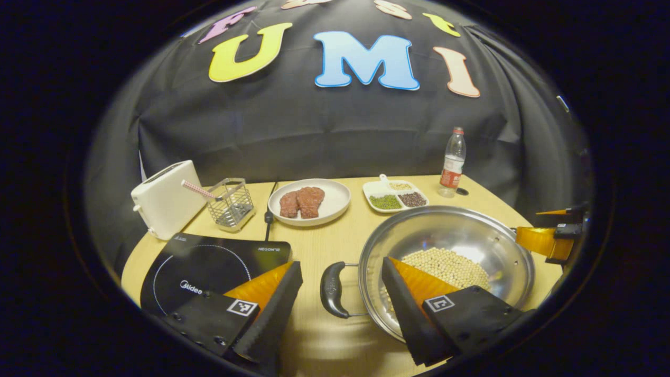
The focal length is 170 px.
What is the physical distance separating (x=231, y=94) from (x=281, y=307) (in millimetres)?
662

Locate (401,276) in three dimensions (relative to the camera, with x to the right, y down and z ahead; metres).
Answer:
(0.050, 0.075, 0.105)

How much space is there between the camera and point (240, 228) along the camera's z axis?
356mm

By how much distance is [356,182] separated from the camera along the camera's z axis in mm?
557

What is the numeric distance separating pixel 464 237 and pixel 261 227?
0.432 m

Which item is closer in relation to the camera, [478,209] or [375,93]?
[478,209]

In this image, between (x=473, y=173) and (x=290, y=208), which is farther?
(x=473, y=173)

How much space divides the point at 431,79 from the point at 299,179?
2.239 feet

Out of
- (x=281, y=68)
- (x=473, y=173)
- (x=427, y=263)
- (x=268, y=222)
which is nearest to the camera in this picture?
(x=427, y=263)

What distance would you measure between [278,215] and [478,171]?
84.0 cm

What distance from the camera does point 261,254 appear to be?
0.218m

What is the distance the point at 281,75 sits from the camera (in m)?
0.418

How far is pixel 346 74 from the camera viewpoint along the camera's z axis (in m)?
0.436

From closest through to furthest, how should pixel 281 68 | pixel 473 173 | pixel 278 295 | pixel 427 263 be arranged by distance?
pixel 278 295 → pixel 427 263 → pixel 281 68 → pixel 473 173

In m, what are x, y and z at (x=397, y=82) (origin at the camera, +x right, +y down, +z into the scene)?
(0.217, -0.421, 0.447)

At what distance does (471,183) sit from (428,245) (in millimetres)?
474

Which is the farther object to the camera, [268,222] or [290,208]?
[290,208]

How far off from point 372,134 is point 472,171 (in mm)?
537

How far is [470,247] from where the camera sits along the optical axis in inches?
8.35

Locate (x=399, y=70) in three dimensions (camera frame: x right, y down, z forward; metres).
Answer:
(0.227, -0.474, 0.422)

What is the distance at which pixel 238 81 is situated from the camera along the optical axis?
0.397m

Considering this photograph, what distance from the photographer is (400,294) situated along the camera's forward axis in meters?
0.084

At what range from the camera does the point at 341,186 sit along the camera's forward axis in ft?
1.597
